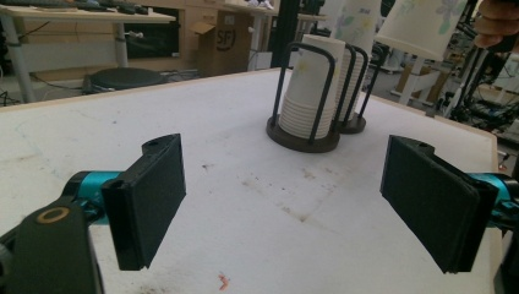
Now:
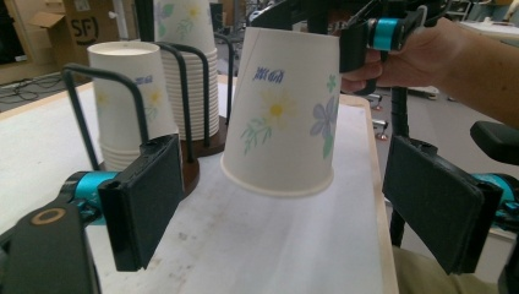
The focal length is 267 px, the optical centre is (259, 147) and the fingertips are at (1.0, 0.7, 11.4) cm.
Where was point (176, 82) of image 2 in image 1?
[343, 74]
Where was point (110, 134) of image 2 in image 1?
[299, 92]
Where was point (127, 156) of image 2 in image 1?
[308, 109]
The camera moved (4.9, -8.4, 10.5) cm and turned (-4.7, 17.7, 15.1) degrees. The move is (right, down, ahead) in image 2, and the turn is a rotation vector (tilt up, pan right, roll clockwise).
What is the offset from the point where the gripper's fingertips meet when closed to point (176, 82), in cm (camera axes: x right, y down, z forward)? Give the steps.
In image 1: (343, 74)
Lens distortion: small
Corrected for the turn = (343, 74) rotated by (4.7, -17.7, -15.1) degrees = (236, 44)
Disparity in x = 236 - 176 = 60 px
Pixels from centre = 236 - 259 = -23 px
Depth = (focal length · move right - pixels from centre · move ahead) / disparity = (267 · 4.9 - (-23) · 10.5) / 60 = (1308.3 - (-241.5)) / 60 = 1549.8 / 60 = 25.8 cm
Right of the camera = (x - centre x) · depth / focal length = (176 - 259) · 25.8 / 267 = -8.0 cm
Down from the camera = (y - centre y) · depth / focal length = (82 - 147) · 25.8 / 267 = -6.3 cm
From the fingertips = (right, down, depth) - fingertips = (-8.0, -6.3, 25.8) - (1.0, 0.7, 11.4) = (-9.0, -7.0, 14.4) cm
If I closed now, would that point be between the fingertips? no
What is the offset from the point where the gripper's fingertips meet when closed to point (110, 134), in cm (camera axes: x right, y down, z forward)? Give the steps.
In image 1: (299, 92)
Lens distortion: small
Corrected for the turn = (299, 92) rotated by (4.7, -17.7, -15.1) degrees = (197, 70)
Disparity in x = 197 - 110 = 87 px
Pixels from centre = 197 - 259 = -62 px
Depth = (focal length · move right - pixels from centre · move ahead) / disparity = (267 · 4.9 - (-62) · 10.5) / 87 = (1308.3 - (-651)) / 87 = 1959.3 / 87 = 22.5 cm
Right of the camera = (x - centre x) · depth / focal length = (110 - 259) · 22.5 / 267 = -12.6 cm
Down from the camera = (y - centre y) · depth / focal length = (134 - 147) · 22.5 / 267 = -1.1 cm
From the fingertips = (right, down, depth) - fingertips = (-12.6, -1.1, 22.5) - (1.0, 0.7, 11.4) = (-13.6, -1.8, 11.1) cm
If I closed now, would that point be between the fingertips? no
